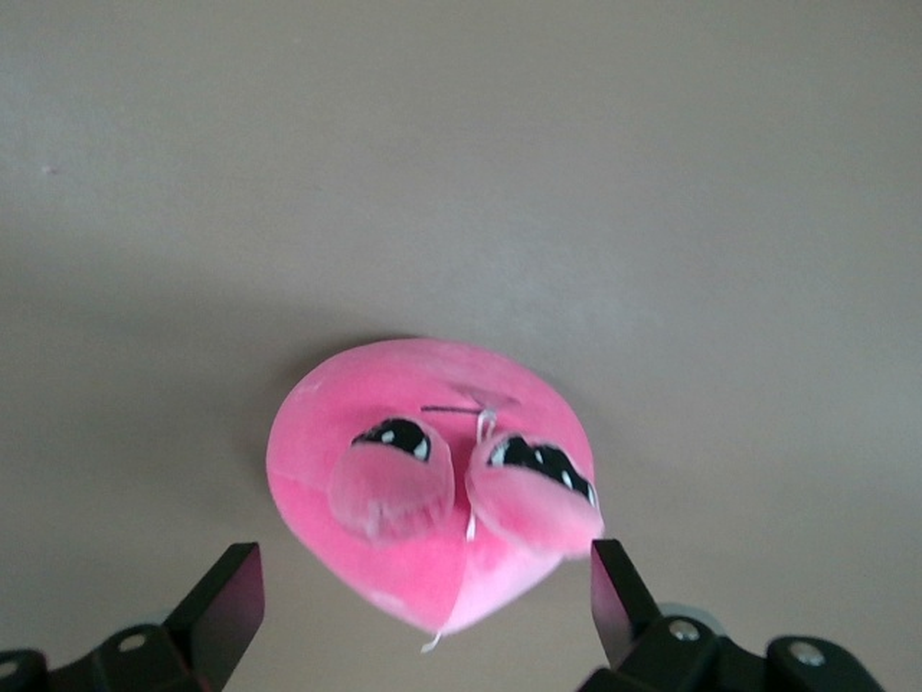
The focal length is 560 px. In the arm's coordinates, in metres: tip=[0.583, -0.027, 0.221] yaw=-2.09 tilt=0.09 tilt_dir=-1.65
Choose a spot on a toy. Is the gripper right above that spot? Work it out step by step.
Toy: at (430, 467)
Spot straight below the gripper: (425, 508)
Gap right in the picture ≈ 0.003 m
Gap up in the picture ≈ 0.013 m
Picture right, in the arm's axes = (cos(yaw), sin(yaw)) = (cos(-2.09), sin(-2.09)) = (-0.496, -0.868)
Picture up, in the arm's axes = (-sin(yaw), cos(yaw)) = (0.868, -0.496)
Move = gap right * picture right + gap up * picture up = 0.003 * (-0.496, -0.868) + 0.013 * (0.868, -0.496) = (0.010, -0.009) m
New position = tip + move = (0.583, -0.027) + (0.010, -0.009) = (0.593, -0.036) m
Distance to move = sqrt(0.010^2 + (-0.009)^2) = 0.013 m
Lined up (within 0.02 m)? 0.013 < 0.02, so yes
